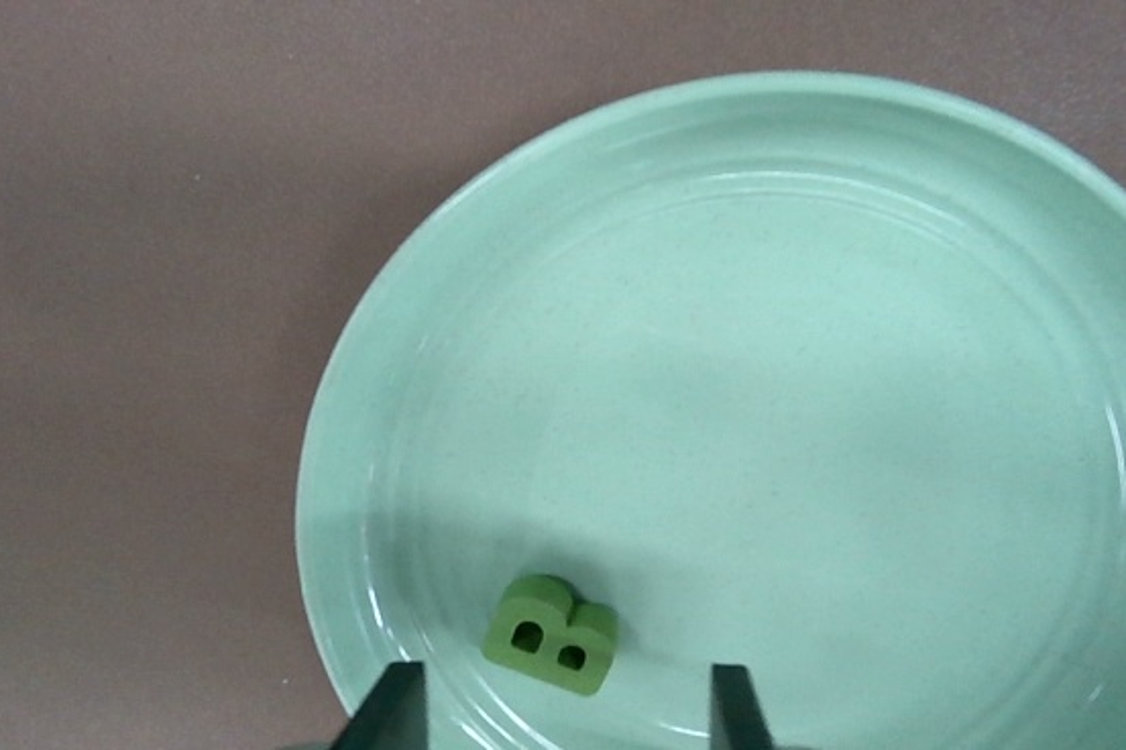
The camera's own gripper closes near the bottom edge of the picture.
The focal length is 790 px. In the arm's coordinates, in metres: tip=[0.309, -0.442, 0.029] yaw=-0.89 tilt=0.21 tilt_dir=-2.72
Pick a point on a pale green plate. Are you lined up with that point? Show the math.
Pale green plate: at (819, 367)
Spot straight below the gripper: (577, 663)
Offset right in the picture ≈ 0.054 m
Offset up in the picture ≈ 0.070 m
Picture right, in the arm's axes = (cos(yaw), sin(yaw)) = (cos(-0.89), sin(-0.89)) = (0.629, -0.777)
Picture up, in the arm's axes = (-sin(yaw), cos(yaw)) = (0.777, 0.629)
Move = offset right × picture right + offset up × picture up = 0.054 × (0.629, -0.777) + 0.070 × (0.777, 0.629) = (0.088, 0.002) m
Goal = tip + move = (0.309, -0.442) + (0.088, 0.002) = (0.397, -0.440) m
Length of the move = √(0.088² + 0.002²) = 0.088 m
Lined up (within 0.02 m)? 0.088 ≥ 0.02, so no
